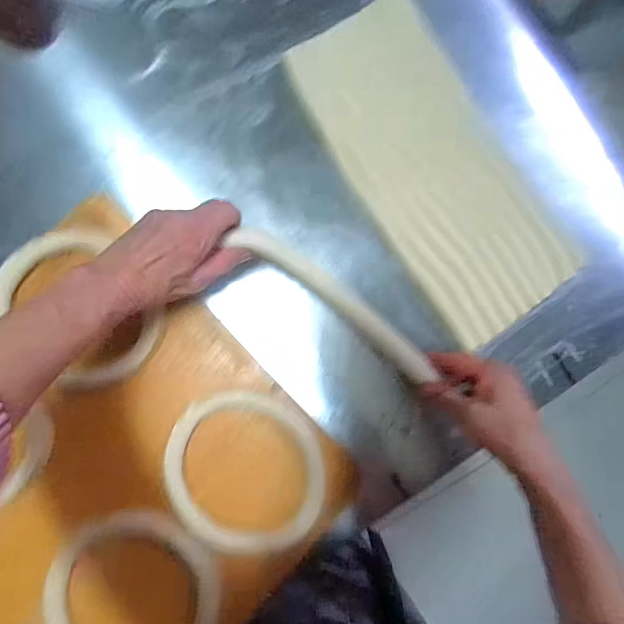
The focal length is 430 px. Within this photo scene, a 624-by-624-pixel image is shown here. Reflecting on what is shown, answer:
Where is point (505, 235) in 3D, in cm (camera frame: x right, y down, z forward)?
(22.1, -8.8, 49.1)

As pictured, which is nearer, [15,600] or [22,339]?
[22,339]

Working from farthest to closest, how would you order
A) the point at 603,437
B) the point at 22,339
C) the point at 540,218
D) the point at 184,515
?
1. the point at 603,437
2. the point at 540,218
3. the point at 184,515
4. the point at 22,339

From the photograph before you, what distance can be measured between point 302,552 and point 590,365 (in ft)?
1.270

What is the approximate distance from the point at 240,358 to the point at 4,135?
0.352 meters

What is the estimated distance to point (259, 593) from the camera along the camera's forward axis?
45.4cm

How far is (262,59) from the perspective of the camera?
1.625ft

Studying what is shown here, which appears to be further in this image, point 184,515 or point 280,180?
point 280,180

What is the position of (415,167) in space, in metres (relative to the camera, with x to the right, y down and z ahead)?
(0.120, -0.168, 0.498)

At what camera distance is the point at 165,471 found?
1.455 feet

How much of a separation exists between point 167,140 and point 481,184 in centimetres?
36.1

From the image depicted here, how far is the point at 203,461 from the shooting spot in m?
0.452

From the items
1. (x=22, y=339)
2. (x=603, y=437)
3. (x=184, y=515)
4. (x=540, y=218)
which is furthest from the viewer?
(x=603, y=437)

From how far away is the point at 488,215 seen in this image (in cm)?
49.5

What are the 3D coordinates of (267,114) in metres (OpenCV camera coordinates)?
(-0.050, -0.228, 0.497)

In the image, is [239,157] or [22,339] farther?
[239,157]

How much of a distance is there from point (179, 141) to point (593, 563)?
0.542 m

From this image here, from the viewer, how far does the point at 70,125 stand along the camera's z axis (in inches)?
18.79

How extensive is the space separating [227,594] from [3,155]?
1.698 feet

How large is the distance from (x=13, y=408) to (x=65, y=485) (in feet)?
0.709

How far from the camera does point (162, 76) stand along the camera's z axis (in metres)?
0.485

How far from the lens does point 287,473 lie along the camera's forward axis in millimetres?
461

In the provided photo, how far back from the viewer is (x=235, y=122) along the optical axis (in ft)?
1.617
